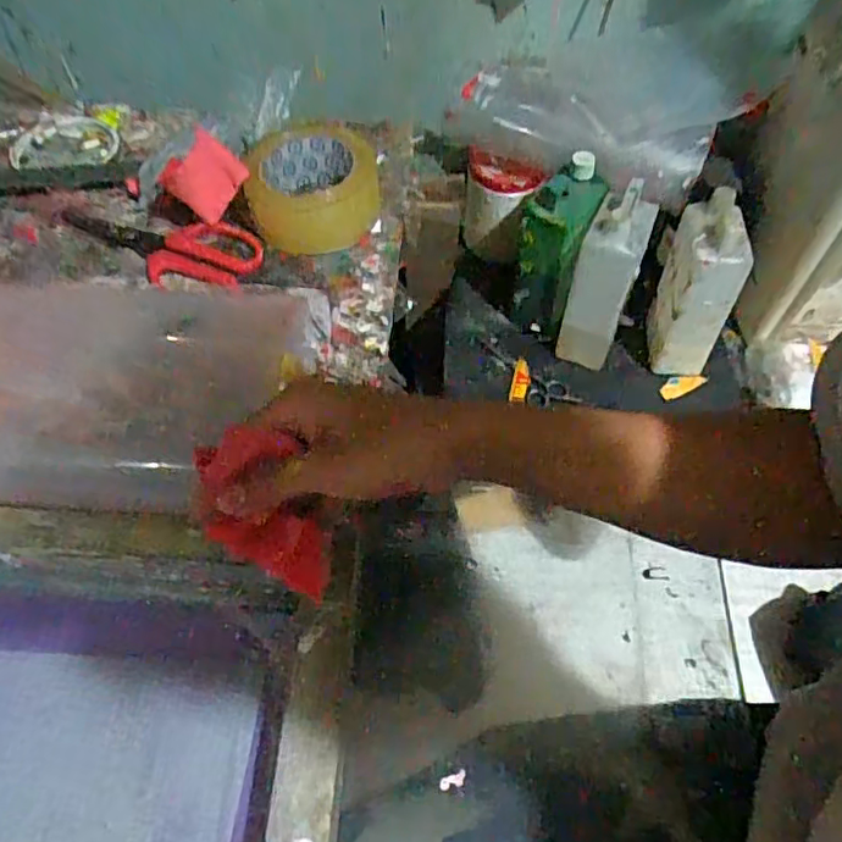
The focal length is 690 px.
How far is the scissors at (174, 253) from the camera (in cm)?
59.1
